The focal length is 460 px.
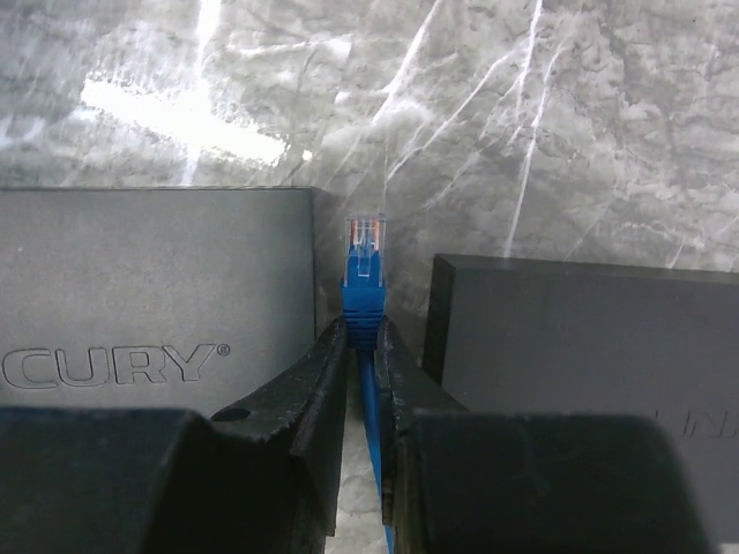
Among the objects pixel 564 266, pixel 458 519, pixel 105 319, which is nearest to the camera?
pixel 458 519

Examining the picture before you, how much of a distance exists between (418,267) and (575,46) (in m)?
0.089

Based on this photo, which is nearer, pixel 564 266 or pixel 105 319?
pixel 105 319

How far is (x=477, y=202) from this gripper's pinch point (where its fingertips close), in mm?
58

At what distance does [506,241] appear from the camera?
159 mm

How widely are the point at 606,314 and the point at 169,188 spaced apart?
142 mm

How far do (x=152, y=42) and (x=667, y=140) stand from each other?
171mm

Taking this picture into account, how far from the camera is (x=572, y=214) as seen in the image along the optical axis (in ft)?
0.523

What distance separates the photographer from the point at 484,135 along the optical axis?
150 mm

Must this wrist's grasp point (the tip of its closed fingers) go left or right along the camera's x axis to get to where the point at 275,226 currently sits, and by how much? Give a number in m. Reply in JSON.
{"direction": "left", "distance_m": 0.023}

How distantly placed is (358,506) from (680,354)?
13.3 centimetres

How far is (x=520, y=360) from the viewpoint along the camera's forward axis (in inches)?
5.56

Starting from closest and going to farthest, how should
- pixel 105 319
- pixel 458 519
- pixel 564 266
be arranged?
pixel 458 519 < pixel 105 319 < pixel 564 266

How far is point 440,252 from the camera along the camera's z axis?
15.7 centimetres

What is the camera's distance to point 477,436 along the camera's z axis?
0.033m

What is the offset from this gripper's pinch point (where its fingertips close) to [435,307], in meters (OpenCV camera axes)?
(0.024, -0.007, 0.002)

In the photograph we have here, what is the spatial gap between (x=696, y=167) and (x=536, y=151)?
0.062 metres

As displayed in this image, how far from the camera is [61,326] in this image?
0.124 metres

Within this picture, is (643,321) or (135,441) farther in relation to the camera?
(643,321)

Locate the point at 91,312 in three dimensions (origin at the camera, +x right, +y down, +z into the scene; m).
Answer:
(-0.079, 0.010, 0.124)

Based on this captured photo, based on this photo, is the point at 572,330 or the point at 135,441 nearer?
the point at 135,441

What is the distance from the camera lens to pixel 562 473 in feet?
0.102

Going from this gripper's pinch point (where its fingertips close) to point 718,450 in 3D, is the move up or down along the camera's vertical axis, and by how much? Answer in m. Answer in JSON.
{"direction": "down", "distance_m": 0.043}

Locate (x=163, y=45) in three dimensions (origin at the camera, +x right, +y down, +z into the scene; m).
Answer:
(-0.064, -0.068, 0.133)

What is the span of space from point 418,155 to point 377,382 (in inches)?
3.34

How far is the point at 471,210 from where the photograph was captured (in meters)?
0.155

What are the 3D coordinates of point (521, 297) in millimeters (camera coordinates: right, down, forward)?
(43, 7, 136)
